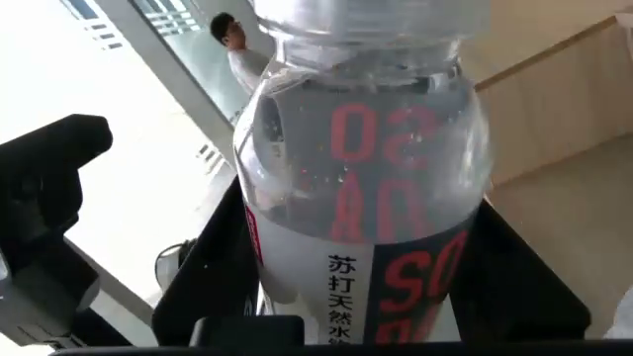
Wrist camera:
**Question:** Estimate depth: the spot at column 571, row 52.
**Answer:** 619 mm

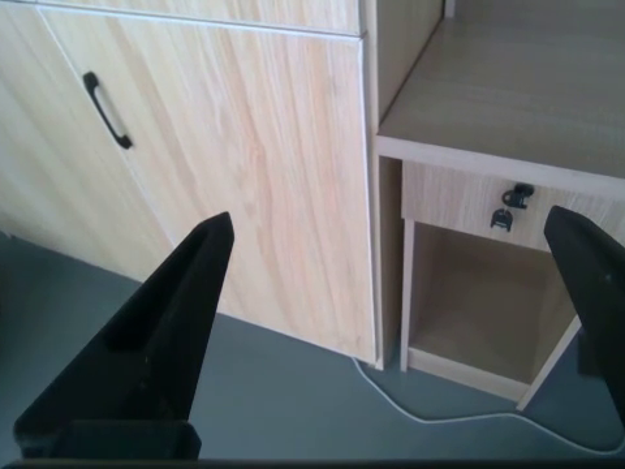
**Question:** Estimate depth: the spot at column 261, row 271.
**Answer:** 816 mm

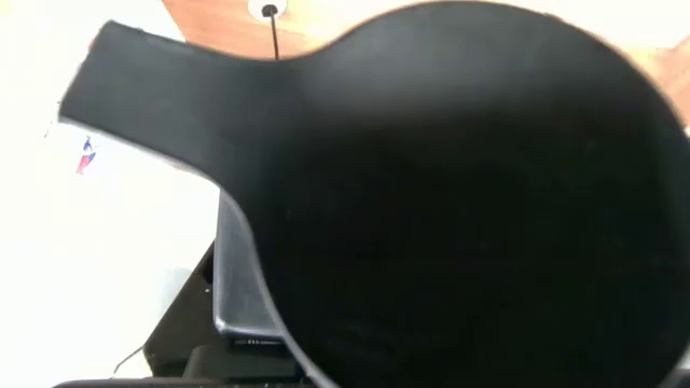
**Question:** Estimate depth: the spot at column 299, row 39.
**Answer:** 541 mm

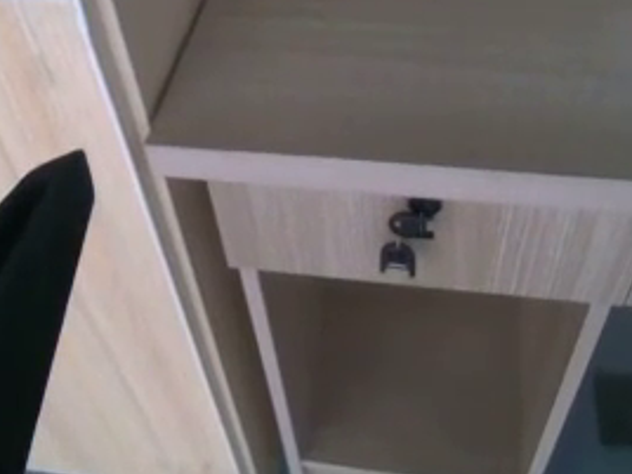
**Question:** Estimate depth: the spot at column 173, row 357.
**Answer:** 672 mm

